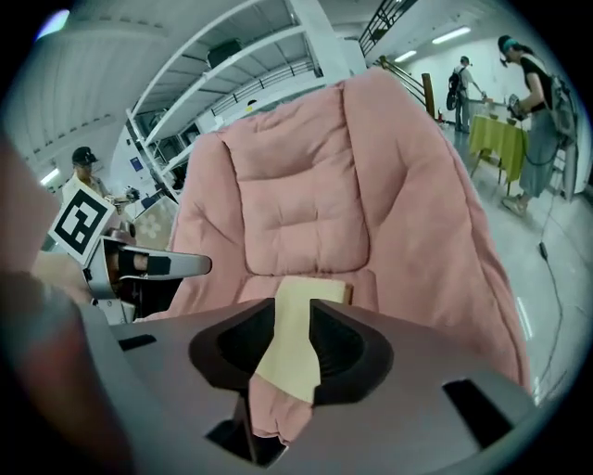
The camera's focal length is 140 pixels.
the spot at pixel (407,256) z-depth (centimetres): 15.9
more remote of the spot at pixel (239,152) and the spot at pixel (182,250): spot at pixel (239,152)
depth to the spot at pixel (321,141) (centimetres): 30.2
depth at the spot at pixel (342,147) (centimetres): 29.6
